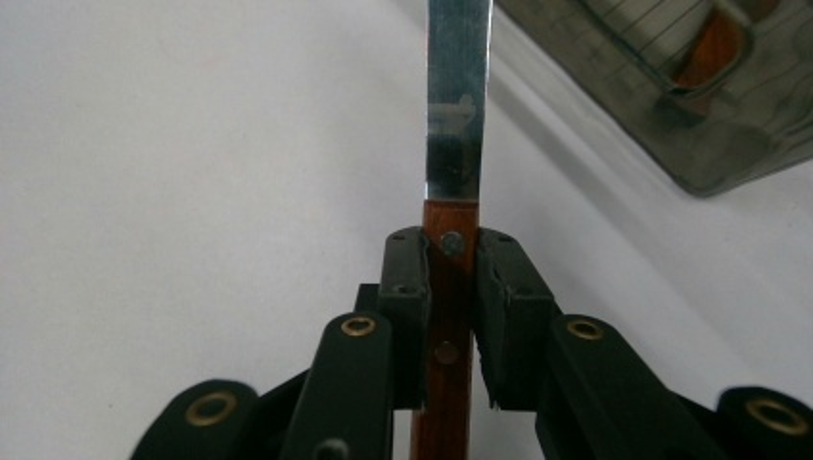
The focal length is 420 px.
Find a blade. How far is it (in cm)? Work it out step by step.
Pixel: (461, 52)
Opposite edges: (429, 100), (484, 100)
Size in the image = 484 − 429 = 55 px
Real size ≈ 1.1 cm
Distance from the camera = focal length × real size / size in the image = 420 × 1.1 / 55 = 8.4 cm
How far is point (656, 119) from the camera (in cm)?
14.1
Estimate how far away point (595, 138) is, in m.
0.159
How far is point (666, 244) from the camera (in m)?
0.149
